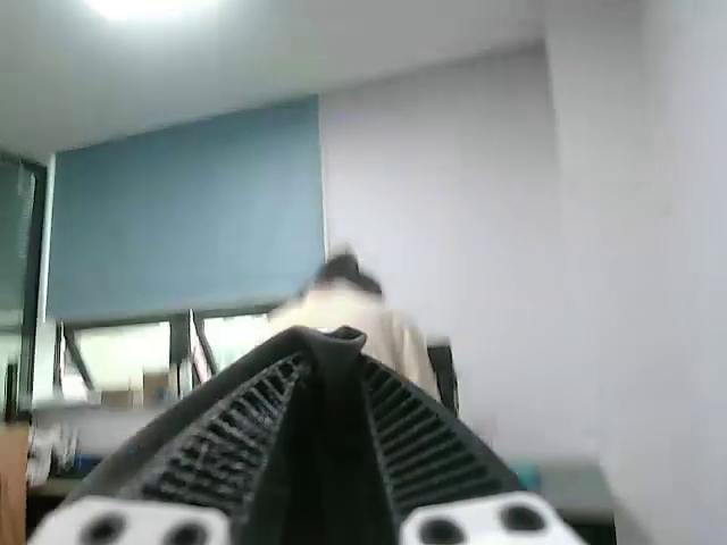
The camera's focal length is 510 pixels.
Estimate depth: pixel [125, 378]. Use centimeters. 249.2 cm from the camera.
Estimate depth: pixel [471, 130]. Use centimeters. 211.0 cm from the camera.
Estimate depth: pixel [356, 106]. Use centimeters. 230.4 cm from the camera.
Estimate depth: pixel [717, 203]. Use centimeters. 134.4 cm from the camera.
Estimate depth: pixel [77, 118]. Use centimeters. 262.3 cm from the camera.
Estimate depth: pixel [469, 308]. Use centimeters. 199.8 cm from the camera.
